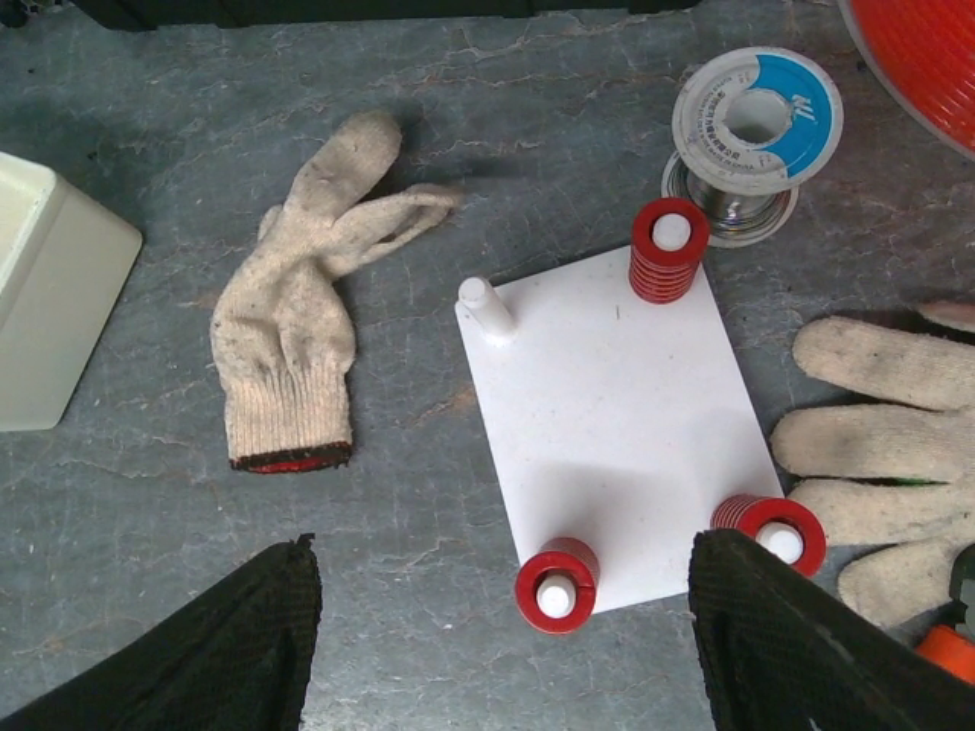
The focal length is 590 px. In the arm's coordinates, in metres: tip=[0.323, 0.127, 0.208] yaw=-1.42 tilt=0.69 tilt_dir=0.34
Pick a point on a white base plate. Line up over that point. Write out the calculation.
White base plate: at (620, 425)
Going straight down, the gripper lands at: (557, 514)
Offset right in the image ~ 0.030 m
Offset up in the image ~ 0.040 m
Image right, in the arm's axes = (cos(yaw), sin(yaw)) = (cos(-1.42), sin(-1.42)) = (0.150, -0.989)
Image up, in the arm's axes = (-sin(yaw), cos(yaw)) = (0.989, 0.150)
Move = offset right * image right + offset up * image up = 0.030 * (0.150, -0.989) + 0.040 * (0.989, 0.150) = (0.044, -0.024) m
Target = tip + move = (0.323, 0.127) + (0.044, -0.024) = (0.367, 0.103) m
Distance to move = sqrt(0.044**2 + (-0.024)**2) = 0.050 m
Already lined up (within 0.02 m)? 0.050 >= 0.02, so no
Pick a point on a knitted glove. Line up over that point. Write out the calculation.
Knitted glove: at (282, 338)
Going straight down, the gripper lands at: (557, 514)
Offset right in the image ~ -0.136 m
Offset up in the image ~ 0.087 m
Image right, in the arm's axes = (cos(yaw), sin(yaw)) = (cos(-1.42), sin(-1.42)) = (0.150, -0.989)
Image up, in the arm's axes = (-sin(yaw), cos(yaw)) = (0.989, 0.150)
Move = offset right * image right + offset up * image up = -0.136 * (0.150, -0.989) + 0.087 * (0.989, 0.150) = (0.066, 0.148) m
Target = tip + move = (0.323, 0.127) + (0.066, 0.148) = (0.389, 0.275) m
Distance to move = sqrt(0.066**2 + 0.148**2) = 0.162 m
Already lined up (within 0.02 m)? 0.162 >= 0.02, so no
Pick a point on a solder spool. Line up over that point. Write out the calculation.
Solder spool: at (756, 125)
Going straight down, the gripper lands at: (557, 514)
Offset right in the image ~ 0.090 m
Offset up in the image ~ 0.156 m
Image right, in the arm's axes = (cos(yaw), sin(yaw)) = (cos(-1.42), sin(-1.42)) = (0.150, -0.989)
Image up, in the arm's axes = (-sin(yaw), cos(yaw)) = (0.989, 0.150)
Move = offset right * image right + offset up * image up = 0.090 * (0.150, -0.989) + 0.156 * (0.989, 0.150) = (0.168, -0.066) m
Target = tip + move = (0.323, 0.127) + (0.168, -0.066) = (0.491, 0.061) m
Distance to move = sqrt(0.168**2 + (-0.066)**2) = 0.180 m
Already lined up (within 0.02 m)? 0.180 >= 0.02, so no
